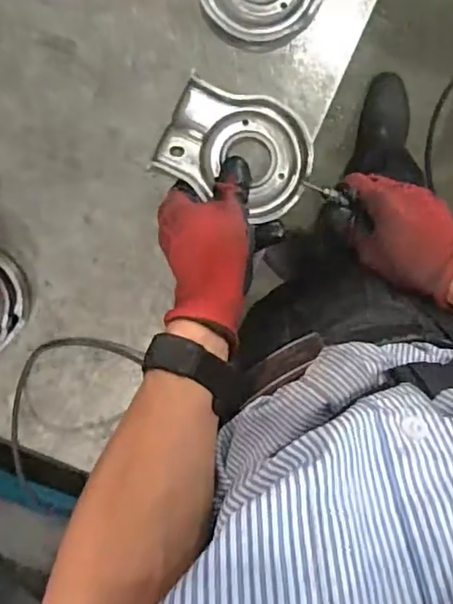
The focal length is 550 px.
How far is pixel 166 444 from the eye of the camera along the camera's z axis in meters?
0.324

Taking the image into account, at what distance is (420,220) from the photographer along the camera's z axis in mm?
401

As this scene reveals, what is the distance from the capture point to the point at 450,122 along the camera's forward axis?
1.138m

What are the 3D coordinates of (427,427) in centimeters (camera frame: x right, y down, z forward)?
(8.7, 5.2, 23.0)

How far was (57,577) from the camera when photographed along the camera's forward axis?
0.958 ft

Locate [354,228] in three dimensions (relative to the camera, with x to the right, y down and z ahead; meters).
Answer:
(0.111, -0.065, 0.452)

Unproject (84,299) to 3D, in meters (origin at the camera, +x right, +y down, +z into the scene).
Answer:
(-0.125, -0.006, 0.520)

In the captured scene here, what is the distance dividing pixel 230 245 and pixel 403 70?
0.916 m

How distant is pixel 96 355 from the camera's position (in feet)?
1.776

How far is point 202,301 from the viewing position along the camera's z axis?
36.7 centimetres

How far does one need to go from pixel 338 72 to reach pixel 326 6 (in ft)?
0.172

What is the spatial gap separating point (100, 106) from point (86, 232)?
0.364ft

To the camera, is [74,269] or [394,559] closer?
[394,559]

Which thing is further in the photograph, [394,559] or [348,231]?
[348,231]

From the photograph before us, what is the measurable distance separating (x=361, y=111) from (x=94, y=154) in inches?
32.30

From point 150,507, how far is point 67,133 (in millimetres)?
334

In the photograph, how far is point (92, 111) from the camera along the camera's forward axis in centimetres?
48.0

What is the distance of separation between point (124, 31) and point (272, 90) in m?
0.134

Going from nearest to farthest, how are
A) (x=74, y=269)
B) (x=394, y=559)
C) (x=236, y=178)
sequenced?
(x=394, y=559), (x=236, y=178), (x=74, y=269)

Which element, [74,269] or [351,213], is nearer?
[351,213]

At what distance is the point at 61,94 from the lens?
0.480m

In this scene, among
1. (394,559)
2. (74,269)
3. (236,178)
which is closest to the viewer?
(394,559)

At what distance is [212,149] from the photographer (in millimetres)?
453
